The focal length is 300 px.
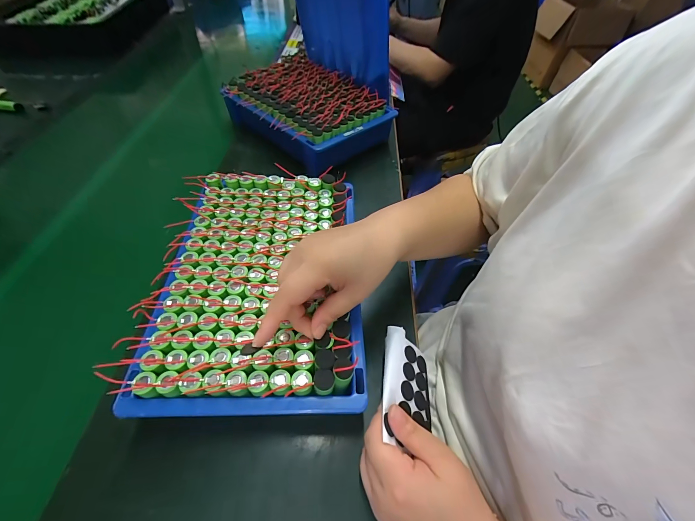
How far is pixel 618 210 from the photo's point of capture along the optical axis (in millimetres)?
196

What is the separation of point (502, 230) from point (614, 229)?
0.403 ft

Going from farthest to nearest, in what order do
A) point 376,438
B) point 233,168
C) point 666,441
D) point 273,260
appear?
point 233,168
point 273,260
point 376,438
point 666,441

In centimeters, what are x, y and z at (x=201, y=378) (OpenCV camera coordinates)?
(-12.1, 9.8, 24.9)

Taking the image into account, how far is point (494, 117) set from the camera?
1.058 metres

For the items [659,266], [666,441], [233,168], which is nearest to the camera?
[666,441]

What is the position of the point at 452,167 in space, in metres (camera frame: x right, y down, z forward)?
(0.408, -0.361, 1.168)

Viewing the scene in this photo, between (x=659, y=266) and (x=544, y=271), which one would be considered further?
(x=544, y=271)

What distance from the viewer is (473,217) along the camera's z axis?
348 mm

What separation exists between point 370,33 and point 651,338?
73.4 centimetres

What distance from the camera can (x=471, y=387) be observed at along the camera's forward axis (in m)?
0.304

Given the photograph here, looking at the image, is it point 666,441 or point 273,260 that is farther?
point 273,260

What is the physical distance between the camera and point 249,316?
287 mm

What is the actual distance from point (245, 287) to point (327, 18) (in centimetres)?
60.4

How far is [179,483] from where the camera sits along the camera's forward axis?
0.880 ft

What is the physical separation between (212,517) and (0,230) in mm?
1038

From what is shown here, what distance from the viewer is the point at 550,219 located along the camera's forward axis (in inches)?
9.37

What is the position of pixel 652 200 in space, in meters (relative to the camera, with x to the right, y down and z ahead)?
(0.186, -0.036, 0.183)

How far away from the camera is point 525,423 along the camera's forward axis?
0.210 m

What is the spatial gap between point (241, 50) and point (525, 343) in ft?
7.008

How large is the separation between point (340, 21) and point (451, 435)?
765mm

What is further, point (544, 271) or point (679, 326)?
point (544, 271)

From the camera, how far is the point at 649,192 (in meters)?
0.185
